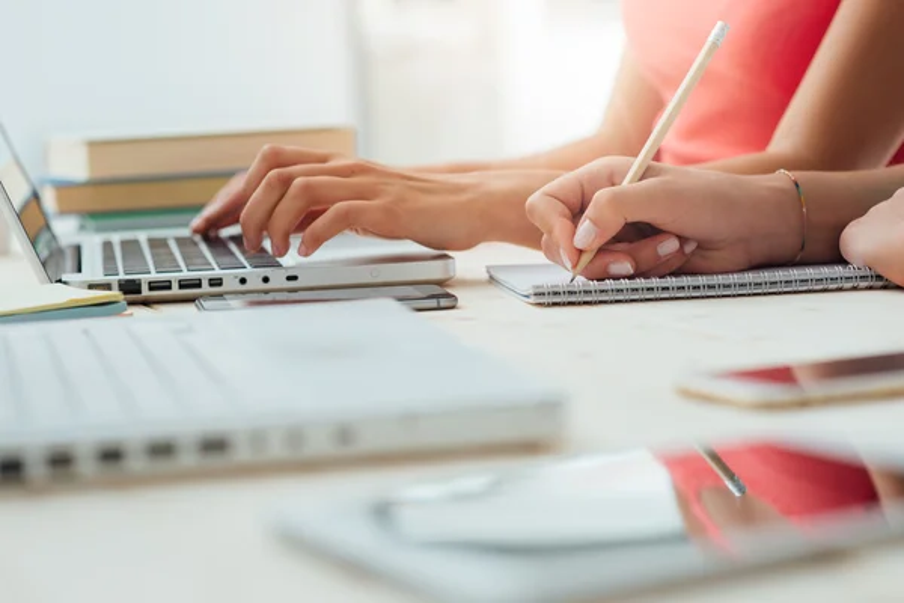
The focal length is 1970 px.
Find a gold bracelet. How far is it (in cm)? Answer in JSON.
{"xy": [800, 211], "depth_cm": 109.9}
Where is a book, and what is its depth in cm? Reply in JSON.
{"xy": [680, 285], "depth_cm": 103.9}
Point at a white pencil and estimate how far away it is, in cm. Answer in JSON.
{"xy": [665, 121], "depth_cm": 105.4}
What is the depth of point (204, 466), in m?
0.71
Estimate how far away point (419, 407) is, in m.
0.72
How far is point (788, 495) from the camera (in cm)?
64.6
